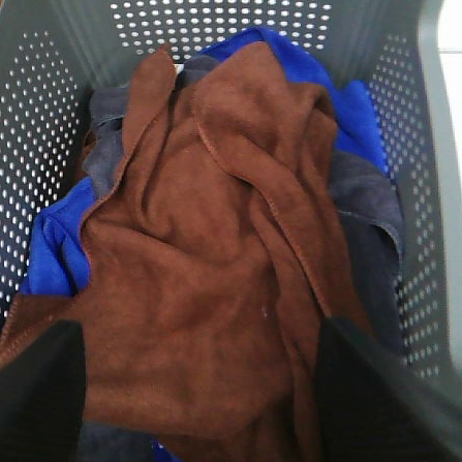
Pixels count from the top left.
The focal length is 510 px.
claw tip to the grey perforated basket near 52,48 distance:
320 millimeters
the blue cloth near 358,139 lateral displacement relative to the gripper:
116 millimeters to the right
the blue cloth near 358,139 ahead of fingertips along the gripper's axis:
256 millimeters
